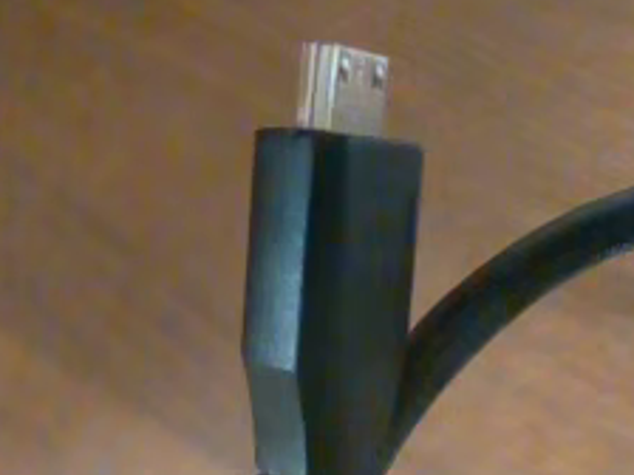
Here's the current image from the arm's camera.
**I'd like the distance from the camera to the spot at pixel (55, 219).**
0.432 meters.

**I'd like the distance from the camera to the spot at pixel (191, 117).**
0.423 meters.

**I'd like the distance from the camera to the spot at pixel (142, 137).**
0.428 meters.

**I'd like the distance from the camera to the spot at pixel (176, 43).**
0.433 meters.

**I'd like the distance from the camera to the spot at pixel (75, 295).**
0.421 meters.

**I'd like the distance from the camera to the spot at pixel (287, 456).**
0.080 meters.

